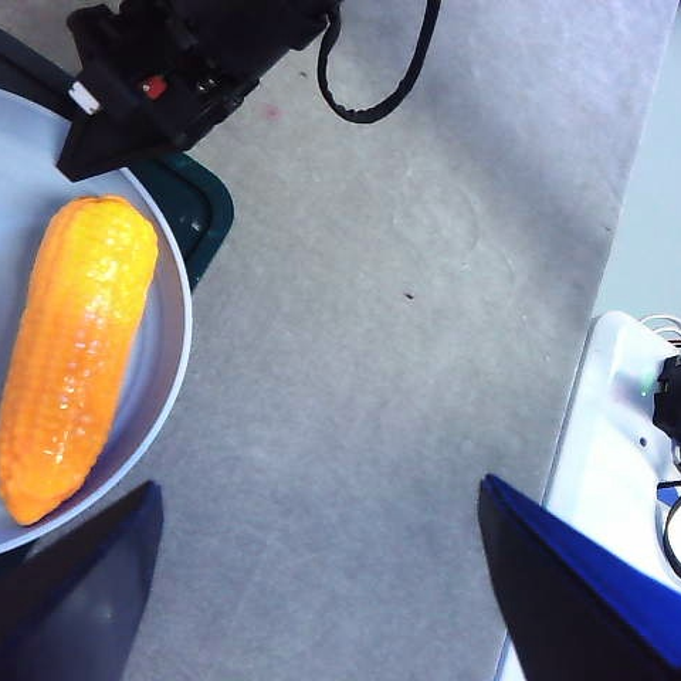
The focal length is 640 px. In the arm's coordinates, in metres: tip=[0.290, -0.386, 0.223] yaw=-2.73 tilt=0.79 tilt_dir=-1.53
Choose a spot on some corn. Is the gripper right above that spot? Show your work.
Corn: at (95, 258)
Spot straight below the gripper: (179, 549)
Offset right in the picture: about -0.050 m
Offset up in the picture: about 0.107 m
Picture right, in the arm's axes = (cos(yaw), sin(yaw)) = (cos(-2.73), sin(-2.73)) = (-0.916, -0.400)
Picture up, in the arm's axes = (-sin(yaw), cos(yaw)) = (0.400, -0.916)
Move = offset right * picture right + offset up * picture up = -0.050 * (-0.916, -0.400) + 0.107 * (0.400, -0.916) = (0.089, -0.078) m
Goal = tip + move = (0.290, -0.386) + (0.089, -0.078) = (0.379, -0.464) m
Distance to move = sqrt(0.089^2 + (-0.078)^2) = 0.118 m
Lined up (within 0.02 m)? 0.118 >= 0.02, so no
